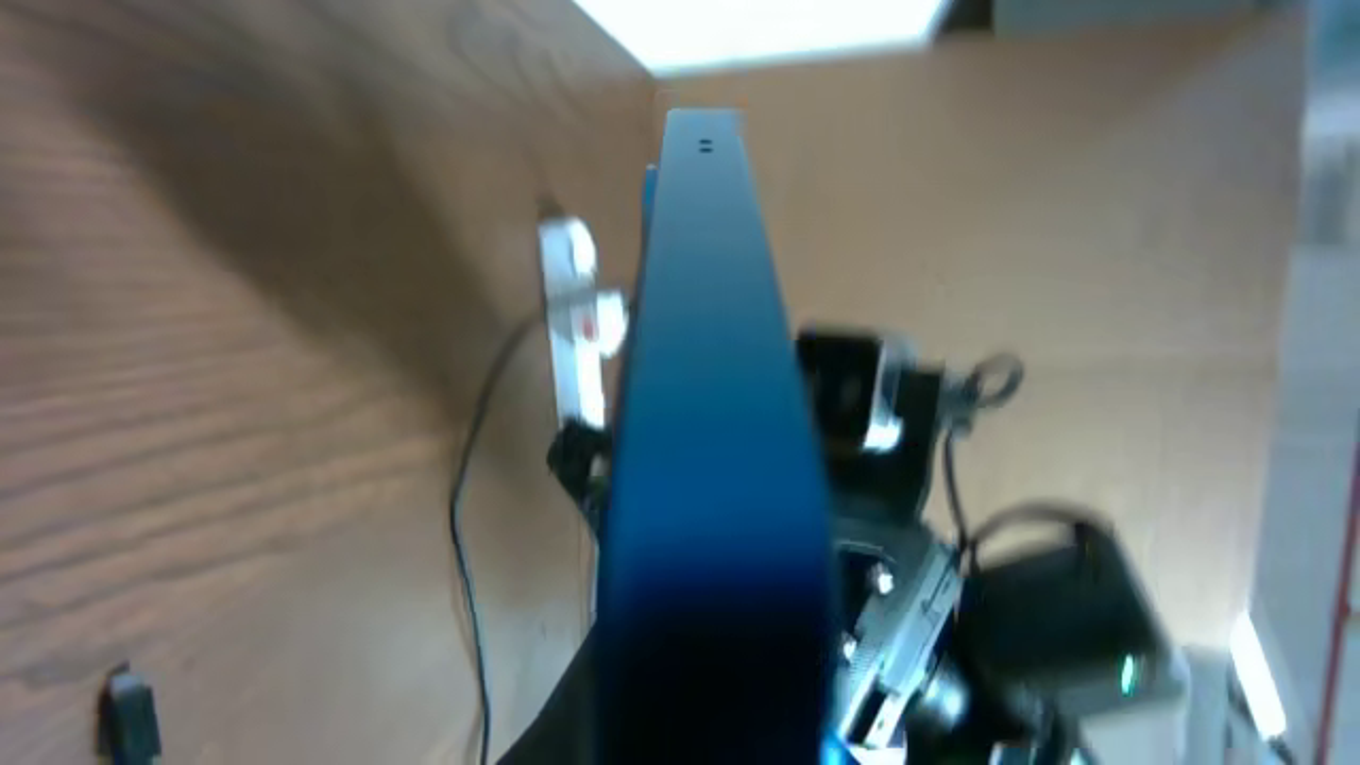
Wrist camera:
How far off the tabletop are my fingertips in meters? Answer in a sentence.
The tips are 0.208 meters up.
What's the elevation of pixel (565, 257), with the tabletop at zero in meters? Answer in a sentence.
Its height is 0.022 meters.
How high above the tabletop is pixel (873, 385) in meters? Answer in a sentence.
It's 0.244 meters up.
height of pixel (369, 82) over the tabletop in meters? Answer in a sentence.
Its height is 0.000 meters.
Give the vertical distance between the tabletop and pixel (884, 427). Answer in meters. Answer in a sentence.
Its height is 0.248 meters.
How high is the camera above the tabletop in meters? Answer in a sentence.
The camera is at 0.228 meters.
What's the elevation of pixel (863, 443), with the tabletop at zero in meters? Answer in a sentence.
It's 0.241 meters up.
